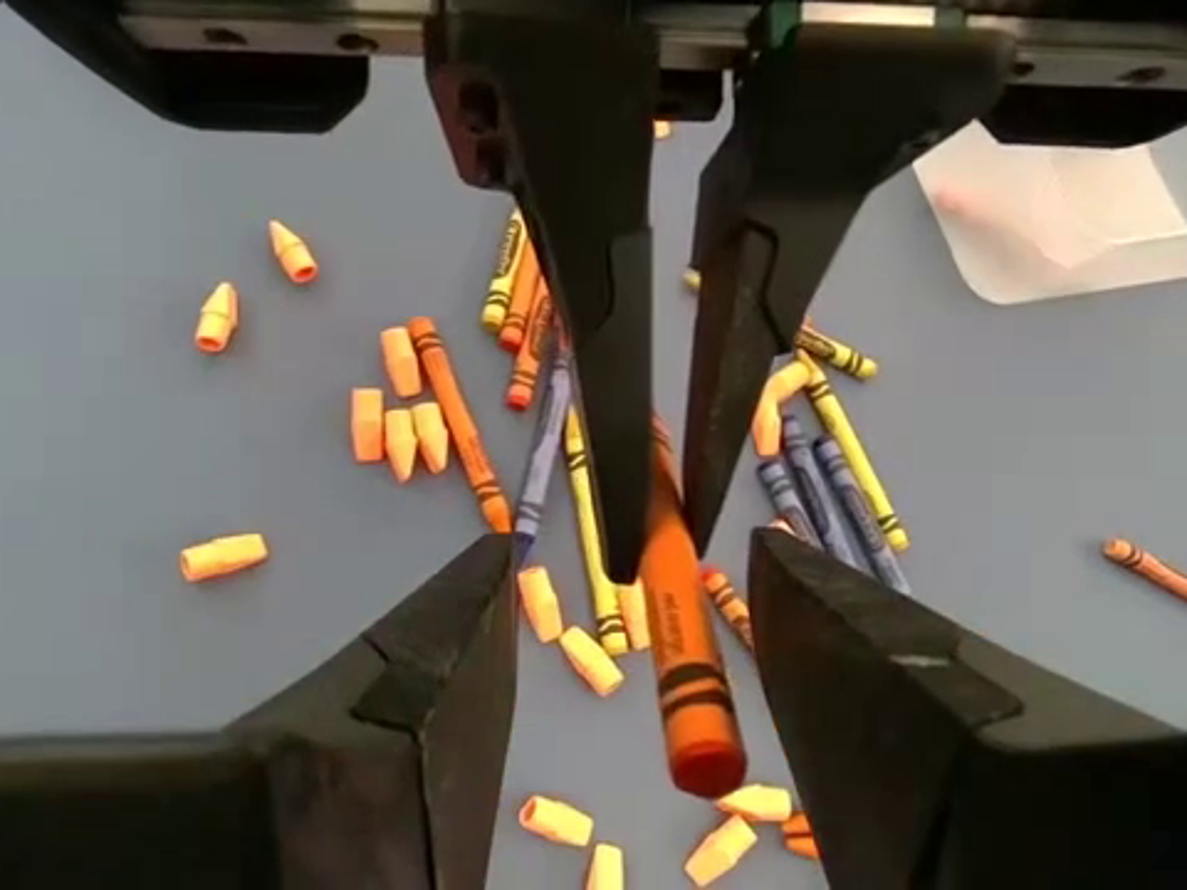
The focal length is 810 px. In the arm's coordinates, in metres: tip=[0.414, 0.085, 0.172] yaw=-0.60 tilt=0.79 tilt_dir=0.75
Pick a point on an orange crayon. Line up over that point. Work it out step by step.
Orange crayon: at (708, 762)
Going straight down, the gripper lands at: (631, 576)
Offset right in the picture ≈ 0.003 m
Offset up in the picture ≈ -0.024 m
Picture right, in the arm's axes = (cos(yaw), sin(yaw)) = (cos(-0.60), sin(-0.60)) = (0.825, -0.565)
Picture up, in the arm's axes = (-sin(yaw), cos(yaw)) = (0.565, 0.825)
Move = offset right * picture right + offset up * picture up = 0.003 * (0.825, -0.565) + (-0.024) * (0.565, 0.825) = (-0.011, -0.021) m
Target = tip + move = (0.414, 0.085) + (-0.011, -0.021) = (0.403, 0.064) m
Length of the move = sqrt((-0.011)^2 + (-0.021)^2) = 0.024 m
Already lined up (within 0.02 m)? 0.024 >= 0.02, so no
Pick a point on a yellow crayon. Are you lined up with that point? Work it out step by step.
Yellow crayon: at (619, 631)
Going straight down, the gripper lands at: (631, 576)
Offset right in the picture ≈ 0.050 m
Offset up in the picture ≈ 0.024 m (measured in the arm's xy plane; from this camera angle, the point appears below the landing spot)
Picture right, in the arm's axes = (cos(yaw), sin(yaw)) = (cos(-0.60), sin(-0.60)) = (0.825, -0.565)
Picture up, in the arm's axes = (-sin(yaw), cos(yaw)) = (0.565, 0.825)
Move = offset right * picture right + offset up * picture up = 0.050 * (0.825, -0.565) + 0.024 * (0.565, 0.825) = (0.055, -0.008) m
Target = tip + move = (0.414, 0.085) + (0.055, -0.008) = (0.469, 0.077) m
Length of the move = sqrt(0.055^2 + (-0.008)^2) = 0.056 m
Lined up (within 0.02 m)? 0.056 >= 0.02, so no
